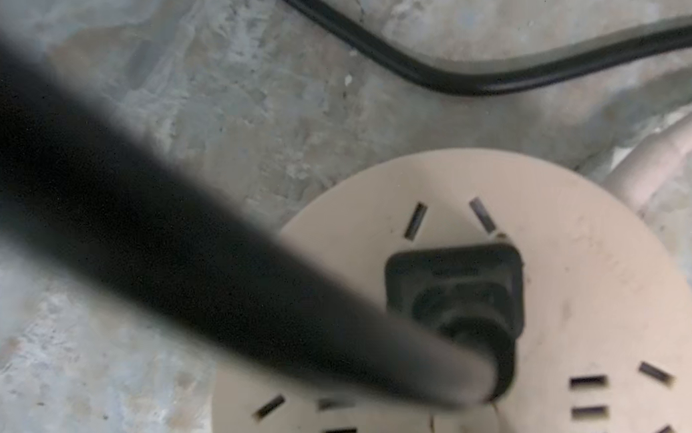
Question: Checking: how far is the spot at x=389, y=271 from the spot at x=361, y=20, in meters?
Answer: roughly 0.063 meters

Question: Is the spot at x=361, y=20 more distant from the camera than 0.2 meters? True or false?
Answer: false

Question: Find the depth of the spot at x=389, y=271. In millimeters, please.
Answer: Estimated at 90 millimeters.

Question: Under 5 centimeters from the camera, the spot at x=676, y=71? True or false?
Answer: false

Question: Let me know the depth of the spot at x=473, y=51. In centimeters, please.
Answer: About 11.3 centimeters from the camera.

